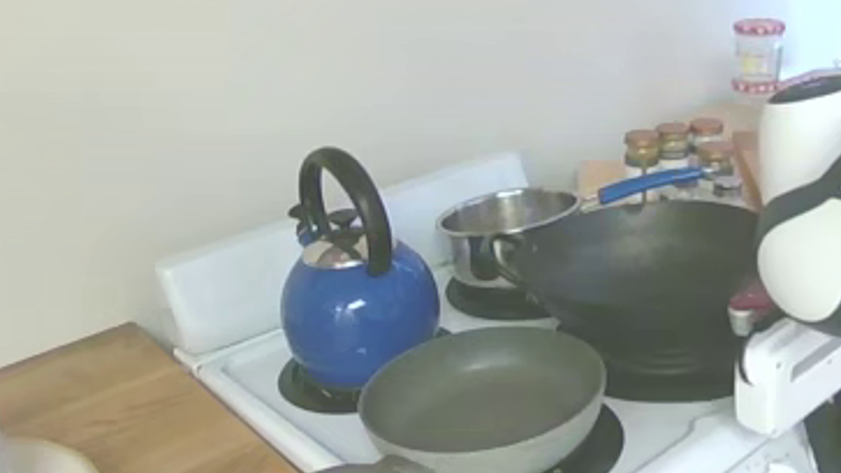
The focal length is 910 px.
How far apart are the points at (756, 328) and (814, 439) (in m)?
0.17
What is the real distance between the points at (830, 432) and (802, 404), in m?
0.07
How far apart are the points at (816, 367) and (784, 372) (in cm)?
4.1
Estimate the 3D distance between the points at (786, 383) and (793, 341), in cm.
3.3
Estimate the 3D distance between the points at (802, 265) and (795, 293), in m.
0.02
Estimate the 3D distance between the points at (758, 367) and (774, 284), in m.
0.13
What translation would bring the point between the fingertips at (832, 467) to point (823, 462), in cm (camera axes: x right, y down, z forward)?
-1.0, -0.6, -0.7
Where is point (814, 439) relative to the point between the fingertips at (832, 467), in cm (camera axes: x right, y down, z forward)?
-2.1, -2.8, -1.5
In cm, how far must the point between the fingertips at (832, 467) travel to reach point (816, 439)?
3.9
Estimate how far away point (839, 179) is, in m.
0.52
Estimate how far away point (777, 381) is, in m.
0.68
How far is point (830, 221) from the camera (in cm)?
53.4
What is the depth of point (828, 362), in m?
0.72
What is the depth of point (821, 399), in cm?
73.9
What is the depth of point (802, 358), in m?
0.70
